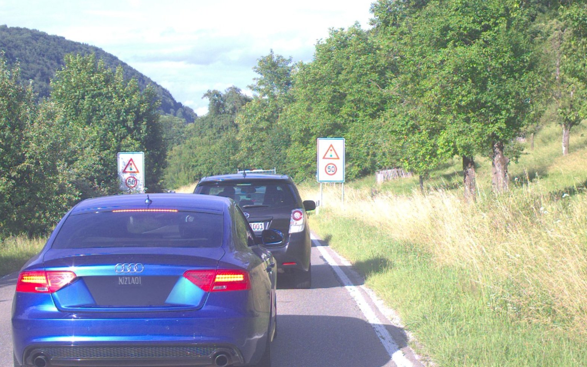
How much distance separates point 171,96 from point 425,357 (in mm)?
58861

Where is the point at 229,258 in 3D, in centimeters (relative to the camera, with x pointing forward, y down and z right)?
(853, 49, -42)

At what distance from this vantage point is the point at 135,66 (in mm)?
68451

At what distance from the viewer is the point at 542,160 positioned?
71867mm

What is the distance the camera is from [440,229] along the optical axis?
958 inches

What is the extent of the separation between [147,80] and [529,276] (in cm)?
5600

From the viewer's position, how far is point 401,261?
20873 millimetres

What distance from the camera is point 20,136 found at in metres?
36.8

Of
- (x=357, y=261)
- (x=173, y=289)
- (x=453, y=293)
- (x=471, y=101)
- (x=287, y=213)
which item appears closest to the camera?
(x=173, y=289)

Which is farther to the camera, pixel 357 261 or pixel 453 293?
pixel 357 261

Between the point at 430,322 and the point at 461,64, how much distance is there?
19.7 metres

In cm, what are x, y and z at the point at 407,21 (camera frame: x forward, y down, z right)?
(3843, -478, 339)

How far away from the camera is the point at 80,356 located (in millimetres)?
8345

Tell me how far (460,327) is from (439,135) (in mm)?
25374

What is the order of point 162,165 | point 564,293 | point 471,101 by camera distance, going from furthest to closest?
point 162,165
point 471,101
point 564,293

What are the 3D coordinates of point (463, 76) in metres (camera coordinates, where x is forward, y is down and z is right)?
(31.18, -2.56, 4.10)

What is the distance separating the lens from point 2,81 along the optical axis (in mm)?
37100

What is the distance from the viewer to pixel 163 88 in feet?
229

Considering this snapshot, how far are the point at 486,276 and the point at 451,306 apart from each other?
987 mm

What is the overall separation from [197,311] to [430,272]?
9954mm

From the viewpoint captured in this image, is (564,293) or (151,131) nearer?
(564,293)

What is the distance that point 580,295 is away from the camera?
12.2 m

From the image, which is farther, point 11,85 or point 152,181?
point 152,181
